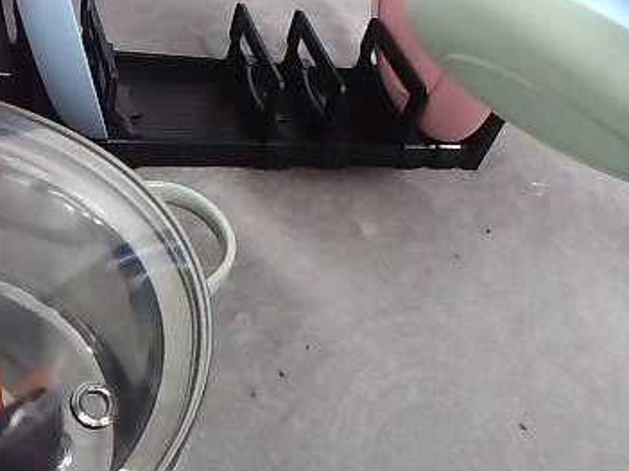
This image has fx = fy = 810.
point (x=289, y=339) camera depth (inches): 20.8
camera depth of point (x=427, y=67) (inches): 25.4
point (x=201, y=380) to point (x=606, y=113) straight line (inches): 7.7
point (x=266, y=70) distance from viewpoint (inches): 24.6
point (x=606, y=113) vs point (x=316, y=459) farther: point (x=316, y=459)
